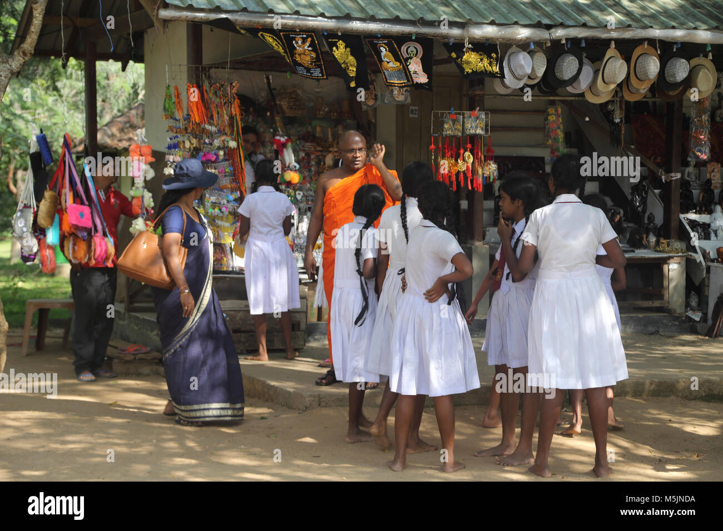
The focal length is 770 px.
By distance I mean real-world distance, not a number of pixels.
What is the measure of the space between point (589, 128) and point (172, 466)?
28.1ft

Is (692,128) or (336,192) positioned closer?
(336,192)

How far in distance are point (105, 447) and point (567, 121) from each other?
8.69 meters

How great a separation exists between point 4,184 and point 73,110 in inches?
110

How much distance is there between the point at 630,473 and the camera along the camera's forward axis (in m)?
4.66

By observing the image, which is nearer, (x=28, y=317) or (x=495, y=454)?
(x=495, y=454)

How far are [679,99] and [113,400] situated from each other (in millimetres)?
6963

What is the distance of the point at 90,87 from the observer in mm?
10461

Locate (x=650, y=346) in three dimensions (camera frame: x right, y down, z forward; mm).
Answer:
(3100, 874, 8273)

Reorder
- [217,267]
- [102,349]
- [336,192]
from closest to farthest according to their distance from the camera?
[336,192] < [102,349] < [217,267]

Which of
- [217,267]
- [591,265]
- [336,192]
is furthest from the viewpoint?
[217,267]

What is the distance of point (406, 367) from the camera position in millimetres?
4438

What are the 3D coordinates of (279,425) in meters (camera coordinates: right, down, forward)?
(-0.61, 1.18, 5.70)

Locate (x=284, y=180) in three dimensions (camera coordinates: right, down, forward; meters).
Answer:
(-0.89, -0.99, 8.94)

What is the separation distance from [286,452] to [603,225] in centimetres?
244

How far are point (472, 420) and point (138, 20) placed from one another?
21.1 feet

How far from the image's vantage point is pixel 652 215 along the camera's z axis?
32.2 feet

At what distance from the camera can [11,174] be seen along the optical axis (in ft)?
61.5

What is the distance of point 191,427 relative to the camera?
5645 mm

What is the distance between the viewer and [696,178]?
10.8 meters

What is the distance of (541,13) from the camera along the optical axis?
290 inches

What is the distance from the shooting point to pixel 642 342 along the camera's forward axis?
8508 mm

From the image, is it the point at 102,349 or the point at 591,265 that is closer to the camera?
the point at 591,265
